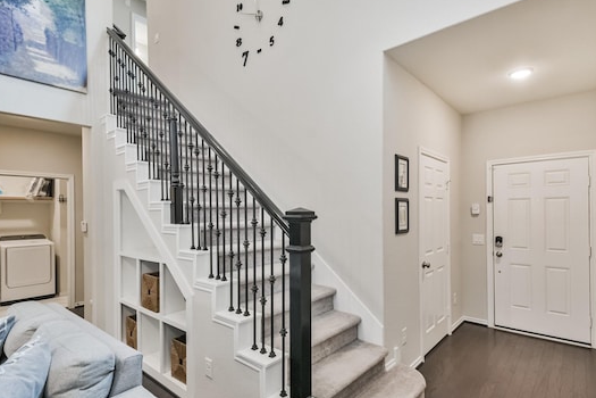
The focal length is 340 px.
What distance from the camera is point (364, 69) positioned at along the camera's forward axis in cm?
284

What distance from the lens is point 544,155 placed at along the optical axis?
3.68m

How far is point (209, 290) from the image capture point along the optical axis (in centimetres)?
238

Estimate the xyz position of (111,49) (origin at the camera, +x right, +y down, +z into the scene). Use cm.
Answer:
(-216, -174, 412)

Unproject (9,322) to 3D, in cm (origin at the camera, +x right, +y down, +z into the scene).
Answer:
(-161, 69, 197)

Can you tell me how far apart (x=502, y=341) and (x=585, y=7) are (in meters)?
3.21

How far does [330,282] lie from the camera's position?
306cm

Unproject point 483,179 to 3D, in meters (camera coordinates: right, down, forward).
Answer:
(2.33, -0.25, 4.13)

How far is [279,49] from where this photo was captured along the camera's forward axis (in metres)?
3.54

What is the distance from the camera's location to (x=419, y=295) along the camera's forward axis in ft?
10.5

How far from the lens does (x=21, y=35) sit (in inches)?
144

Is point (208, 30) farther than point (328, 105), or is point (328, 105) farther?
point (208, 30)

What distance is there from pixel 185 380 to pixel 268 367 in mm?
1164

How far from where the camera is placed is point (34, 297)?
567 cm

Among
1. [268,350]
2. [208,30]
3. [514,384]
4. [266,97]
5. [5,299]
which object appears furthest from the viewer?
[5,299]

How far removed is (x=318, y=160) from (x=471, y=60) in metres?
1.55

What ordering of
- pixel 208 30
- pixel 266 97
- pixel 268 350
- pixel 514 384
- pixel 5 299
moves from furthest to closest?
pixel 5 299
pixel 208 30
pixel 266 97
pixel 514 384
pixel 268 350

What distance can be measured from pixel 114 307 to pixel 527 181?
481cm

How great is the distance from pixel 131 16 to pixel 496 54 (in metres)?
7.06

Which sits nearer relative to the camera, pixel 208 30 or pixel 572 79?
pixel 572 79

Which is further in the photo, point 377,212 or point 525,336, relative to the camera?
point 525,336

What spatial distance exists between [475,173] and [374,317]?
8.36 feet

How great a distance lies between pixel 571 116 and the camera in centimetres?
352
